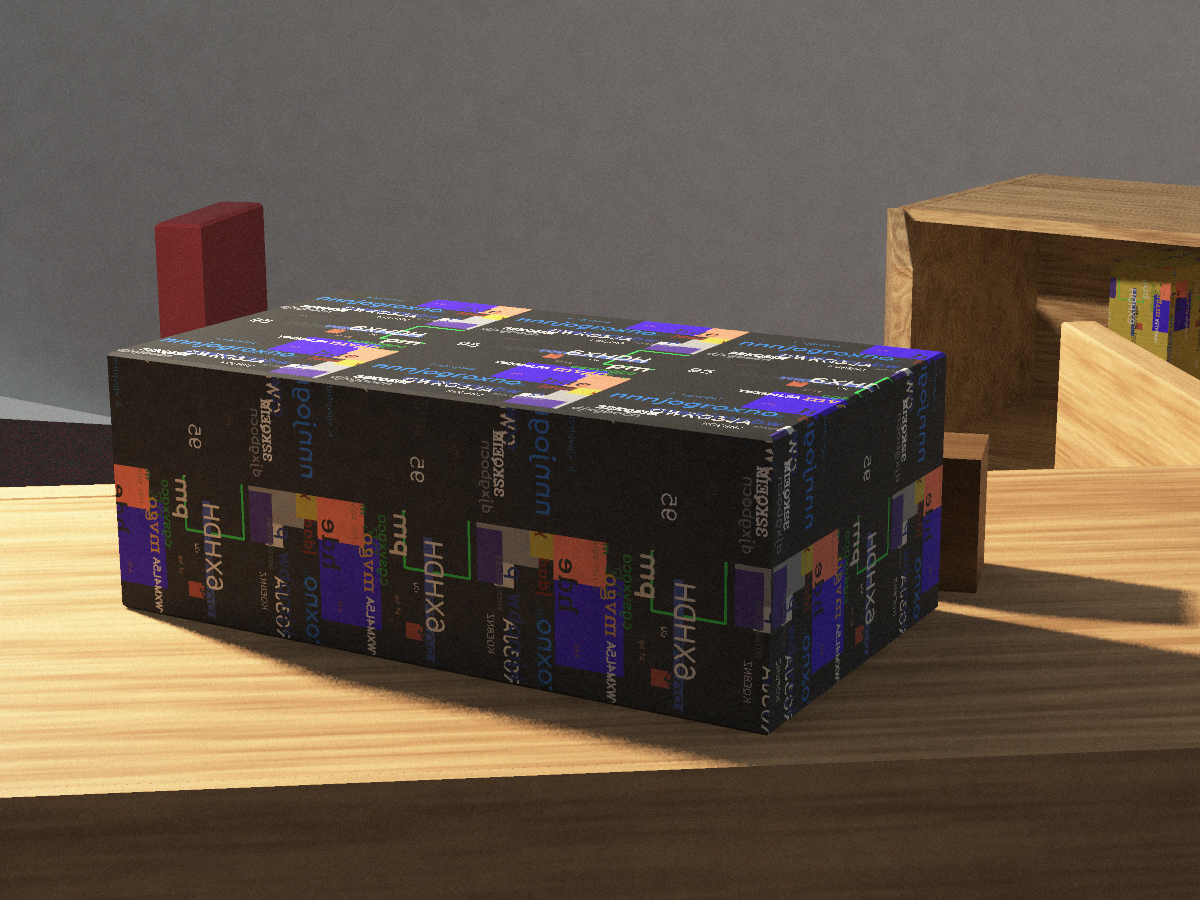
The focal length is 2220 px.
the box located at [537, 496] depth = 18.1 in
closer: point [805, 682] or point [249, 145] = Point [805, 682]
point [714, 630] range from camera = 17.5 in
